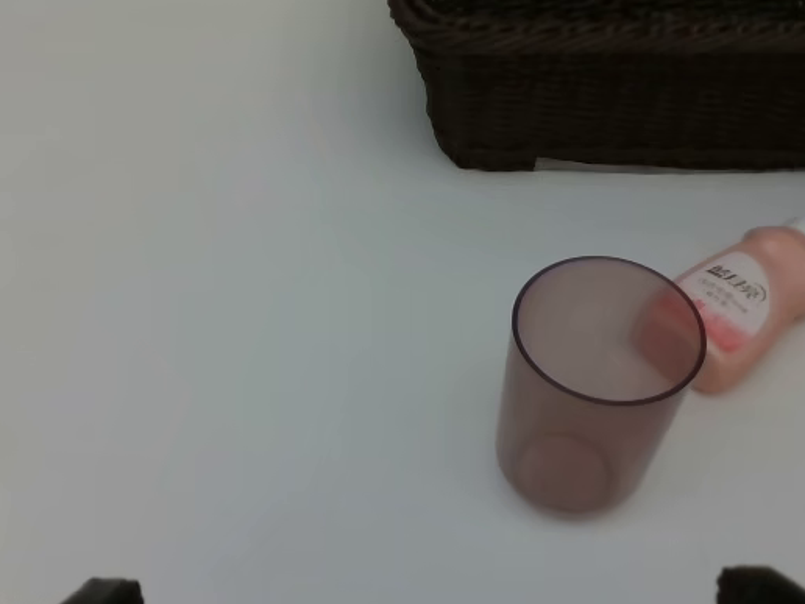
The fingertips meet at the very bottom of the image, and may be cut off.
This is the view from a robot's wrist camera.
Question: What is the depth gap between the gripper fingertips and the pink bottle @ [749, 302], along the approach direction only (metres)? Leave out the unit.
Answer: 0.298

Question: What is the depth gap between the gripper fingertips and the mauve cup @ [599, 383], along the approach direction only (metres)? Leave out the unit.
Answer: 0.248

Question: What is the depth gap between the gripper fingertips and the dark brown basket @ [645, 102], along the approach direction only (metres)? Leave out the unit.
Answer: 0.391

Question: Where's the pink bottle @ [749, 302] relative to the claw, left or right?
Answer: right

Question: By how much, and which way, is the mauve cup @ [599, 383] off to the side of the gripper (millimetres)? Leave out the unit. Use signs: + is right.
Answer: 78

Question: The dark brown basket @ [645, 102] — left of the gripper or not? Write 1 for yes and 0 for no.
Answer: 0

